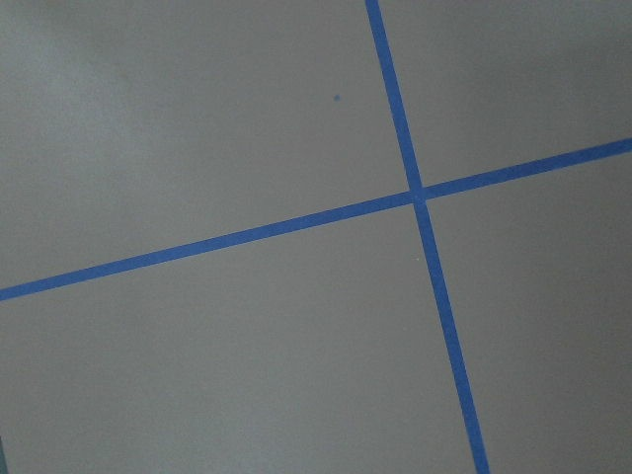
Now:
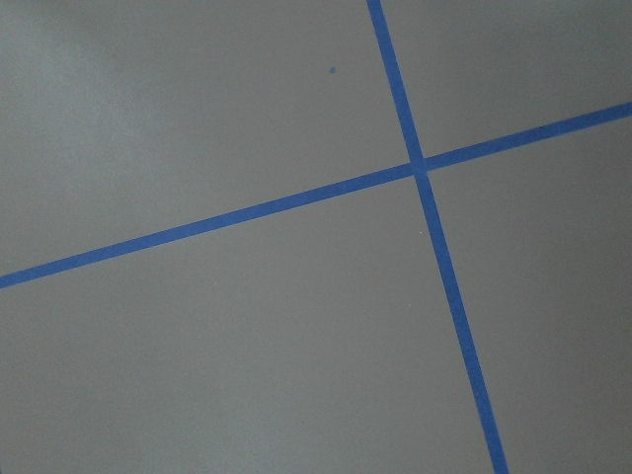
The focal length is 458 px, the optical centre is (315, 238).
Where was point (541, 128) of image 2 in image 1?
[538, 162]
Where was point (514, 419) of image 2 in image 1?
[502, 441]
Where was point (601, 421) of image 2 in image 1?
[585, 445]
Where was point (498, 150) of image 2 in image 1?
[495, 182]
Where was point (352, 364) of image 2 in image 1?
[348, 384]
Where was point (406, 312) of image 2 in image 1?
[401, 335]
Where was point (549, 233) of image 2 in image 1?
[542, 264]
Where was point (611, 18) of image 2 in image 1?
[610, 56]
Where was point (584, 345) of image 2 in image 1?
[571, 372]
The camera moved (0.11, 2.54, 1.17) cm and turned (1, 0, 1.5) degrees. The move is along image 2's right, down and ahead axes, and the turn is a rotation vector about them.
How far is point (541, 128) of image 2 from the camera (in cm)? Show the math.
In image 1: (538, 162)
Lens distortion: small
Without the rotation = (538, 162) rotated by (-1, 0, -1.5) degrees = (535, 164)
Parallax in y = 164 - 128 = 36 px
Pixels from centre = 164 - 238 = -74 px
Depth = (focal length · move down - pixels from centre · move ahead) / parallax = (458 · 2.54 - (-74) · 1.17) / 36 = (1163.32 - (-86.58)) / 36 = 1249.9 / 36 = 34.7 cm
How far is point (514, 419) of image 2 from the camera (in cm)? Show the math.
In image 1: (502, 441)
Lens distortion: small
Without the rotation = (502, 441) rotated by (-1, 0, -1.5) degrees = (509, 446)
Parallax in y = 446 - 419 = 27 px
Pixels from centre = 446 - 238 = 208 px
Depth = (focal length · move down - pixels from centre · move ahead) / parallax = (458 · 2.54 - 208 · 1.17) / 27 = (1163.32 - 243.36) / 27 = 919.96 / 27 = 34.1 cm
